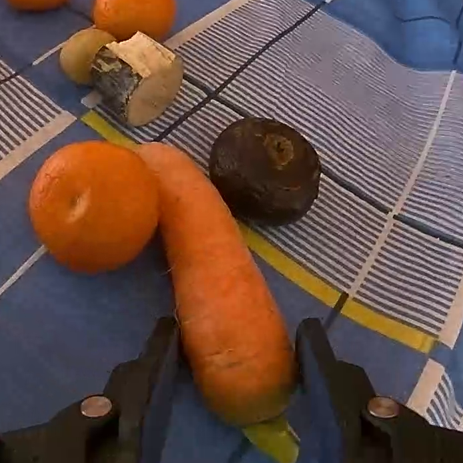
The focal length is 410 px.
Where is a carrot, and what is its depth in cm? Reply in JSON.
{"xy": [221, 275], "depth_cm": 11.5}
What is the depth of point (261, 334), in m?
0.108
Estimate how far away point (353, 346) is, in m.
0.135
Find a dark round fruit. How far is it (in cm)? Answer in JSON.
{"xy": [265, 171], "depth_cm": 14.2}
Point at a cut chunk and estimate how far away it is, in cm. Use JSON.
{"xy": [137, 78], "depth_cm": 13.9}
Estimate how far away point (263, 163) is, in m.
0.143
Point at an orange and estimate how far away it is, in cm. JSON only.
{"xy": [94, 207], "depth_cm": 11.0}
